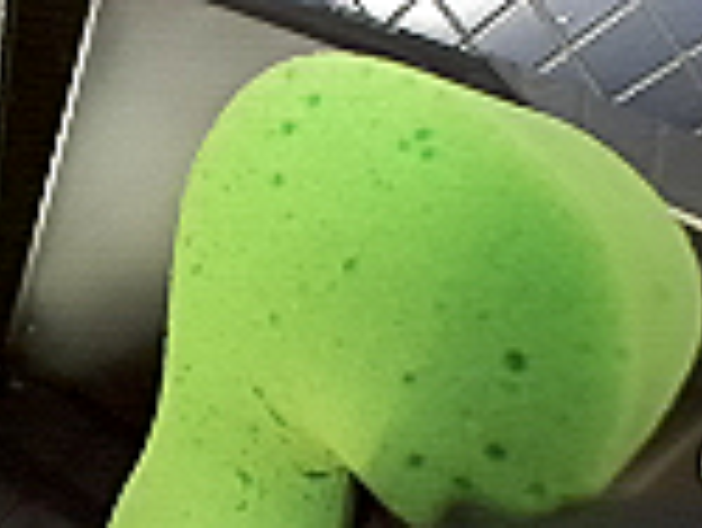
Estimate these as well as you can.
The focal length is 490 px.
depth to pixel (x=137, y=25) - 246 mm
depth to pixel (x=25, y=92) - 247 mm
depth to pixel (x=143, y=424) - 293 mm
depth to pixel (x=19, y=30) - 231 mm
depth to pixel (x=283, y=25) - 231 mm
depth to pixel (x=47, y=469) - 262 mm
